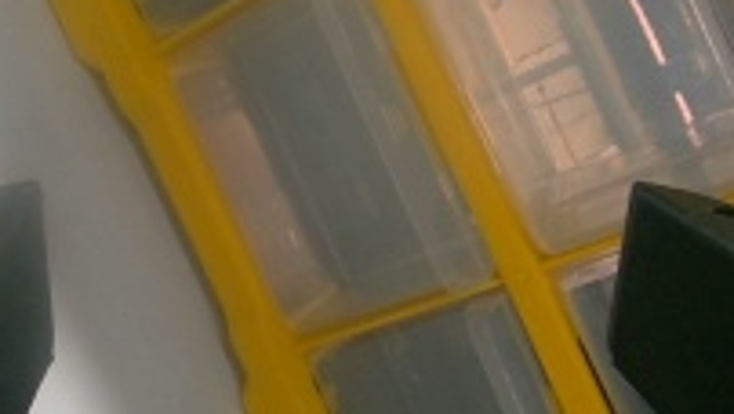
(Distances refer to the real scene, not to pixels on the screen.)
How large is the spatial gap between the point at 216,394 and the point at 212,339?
2.1cm

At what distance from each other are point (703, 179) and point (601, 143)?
29mm

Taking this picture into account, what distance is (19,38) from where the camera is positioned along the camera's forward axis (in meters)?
0.258

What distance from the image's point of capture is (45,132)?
0.831 feet

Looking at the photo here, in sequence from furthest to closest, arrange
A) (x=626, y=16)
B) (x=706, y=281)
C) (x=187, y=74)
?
(x=187, y=74) → (x=626, y=16) → (x=706, y=281)

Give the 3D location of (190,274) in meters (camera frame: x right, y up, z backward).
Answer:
(-0.068, -0.026, -0.297)

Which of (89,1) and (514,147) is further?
(89,1)

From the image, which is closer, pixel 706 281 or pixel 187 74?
pixel 706 281

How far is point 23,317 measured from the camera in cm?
8.7

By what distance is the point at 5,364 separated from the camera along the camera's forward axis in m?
0.082

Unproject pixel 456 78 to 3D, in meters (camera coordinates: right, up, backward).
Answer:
(0.027, 0.040, -0.250)

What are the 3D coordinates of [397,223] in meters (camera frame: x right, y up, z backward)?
(0.009, -0.005, -0.269)

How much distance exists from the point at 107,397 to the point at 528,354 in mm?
134

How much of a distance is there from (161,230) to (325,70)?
3.43 inches

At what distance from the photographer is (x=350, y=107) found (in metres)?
0.263

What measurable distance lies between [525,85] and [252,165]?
0.098 m

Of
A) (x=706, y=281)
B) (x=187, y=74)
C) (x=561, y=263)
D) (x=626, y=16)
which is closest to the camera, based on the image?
(x=706, y=281)

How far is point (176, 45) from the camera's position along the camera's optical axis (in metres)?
0.277

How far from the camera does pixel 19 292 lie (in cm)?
8.6

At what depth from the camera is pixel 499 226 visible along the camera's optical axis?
255 mm

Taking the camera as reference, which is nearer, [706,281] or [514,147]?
[706,281]

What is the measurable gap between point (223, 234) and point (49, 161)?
0.068m

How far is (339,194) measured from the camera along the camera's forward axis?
27.3 cm
